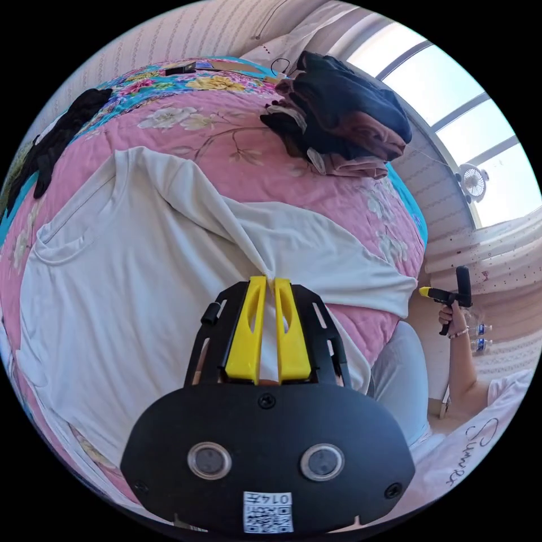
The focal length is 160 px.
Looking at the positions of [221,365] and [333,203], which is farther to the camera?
[333,203]

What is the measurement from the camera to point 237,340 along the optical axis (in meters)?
0.073

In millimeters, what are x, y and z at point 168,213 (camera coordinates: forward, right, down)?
(195, -157, -95)

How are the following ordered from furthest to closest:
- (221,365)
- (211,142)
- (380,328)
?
(380,328)
(211,142)
(221,365)

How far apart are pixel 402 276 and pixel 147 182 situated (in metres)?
0.643

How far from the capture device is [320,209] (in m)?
0.304

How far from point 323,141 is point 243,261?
34.0cm

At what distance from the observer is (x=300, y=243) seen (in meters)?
0.261

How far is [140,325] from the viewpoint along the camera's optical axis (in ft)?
0.527

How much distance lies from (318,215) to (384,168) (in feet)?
1.148

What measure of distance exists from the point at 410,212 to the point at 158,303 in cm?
98.1

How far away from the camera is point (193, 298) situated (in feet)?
0.628

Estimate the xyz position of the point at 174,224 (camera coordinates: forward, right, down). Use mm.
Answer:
(196, -143, -75)

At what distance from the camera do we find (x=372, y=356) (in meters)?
0.295

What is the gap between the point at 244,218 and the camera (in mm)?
236

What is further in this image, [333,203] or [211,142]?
[333,203]

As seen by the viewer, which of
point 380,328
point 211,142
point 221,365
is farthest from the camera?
point 380,328

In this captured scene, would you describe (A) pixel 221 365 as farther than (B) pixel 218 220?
No

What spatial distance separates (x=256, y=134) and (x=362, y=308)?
18.41 inches

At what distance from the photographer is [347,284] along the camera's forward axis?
0.934ft

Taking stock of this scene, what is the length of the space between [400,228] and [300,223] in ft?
1.521

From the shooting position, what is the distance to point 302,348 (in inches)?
2.79

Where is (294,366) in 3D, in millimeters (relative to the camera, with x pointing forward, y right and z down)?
(63, 9, 39)
